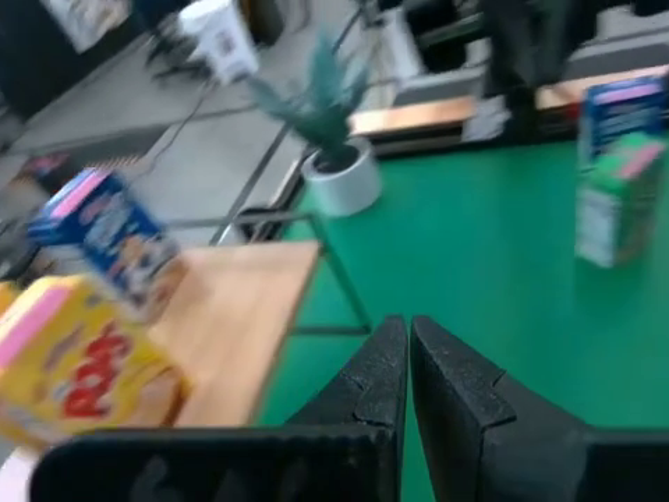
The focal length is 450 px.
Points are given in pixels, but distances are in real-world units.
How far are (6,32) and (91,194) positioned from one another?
5.65 metres

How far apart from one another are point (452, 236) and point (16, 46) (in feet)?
18.67

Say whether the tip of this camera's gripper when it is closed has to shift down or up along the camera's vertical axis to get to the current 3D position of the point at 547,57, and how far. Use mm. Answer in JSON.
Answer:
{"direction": "up", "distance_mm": 138}

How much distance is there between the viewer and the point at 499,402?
2.47 inches

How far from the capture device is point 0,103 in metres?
4.70

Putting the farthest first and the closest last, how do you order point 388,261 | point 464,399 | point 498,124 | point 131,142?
point 131,142 → point 498,124 → point 388,261 → point 464,399

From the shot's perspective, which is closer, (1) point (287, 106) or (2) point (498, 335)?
(2) point (498, 335)

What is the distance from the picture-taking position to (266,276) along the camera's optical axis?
0.41 m

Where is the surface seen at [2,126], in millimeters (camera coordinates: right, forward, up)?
(-3327, 4754, 1251)

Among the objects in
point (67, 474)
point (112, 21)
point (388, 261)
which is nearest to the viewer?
point (67, 474)

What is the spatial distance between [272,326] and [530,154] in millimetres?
476

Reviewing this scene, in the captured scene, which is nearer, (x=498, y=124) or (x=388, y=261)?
(x=388, y=261)

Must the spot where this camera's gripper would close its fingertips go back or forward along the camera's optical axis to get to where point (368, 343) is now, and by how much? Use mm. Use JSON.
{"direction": "back", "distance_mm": 21}

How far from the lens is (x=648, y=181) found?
39.9 centimetres

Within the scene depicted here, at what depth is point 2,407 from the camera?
0.25 metres

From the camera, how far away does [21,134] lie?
4.89 meters

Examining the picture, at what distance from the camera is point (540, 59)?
0.27 m

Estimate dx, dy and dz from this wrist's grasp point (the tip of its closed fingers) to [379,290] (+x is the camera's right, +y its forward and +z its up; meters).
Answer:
(0.038, 0.444, -0.029)

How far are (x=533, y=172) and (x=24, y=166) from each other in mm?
3225

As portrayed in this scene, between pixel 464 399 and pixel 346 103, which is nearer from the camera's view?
pixel 464 399

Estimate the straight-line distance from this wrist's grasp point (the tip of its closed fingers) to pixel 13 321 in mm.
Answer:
243

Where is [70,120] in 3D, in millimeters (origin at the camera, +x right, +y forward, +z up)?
(-2637, 4702, 1305)

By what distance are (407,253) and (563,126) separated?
0.998 feet

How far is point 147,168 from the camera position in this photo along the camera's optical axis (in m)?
3.25

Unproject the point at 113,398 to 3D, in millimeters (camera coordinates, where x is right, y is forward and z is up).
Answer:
(-136, 287, -91)

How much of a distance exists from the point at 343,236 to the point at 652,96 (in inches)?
15.95

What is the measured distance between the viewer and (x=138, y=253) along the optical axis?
40.5cm
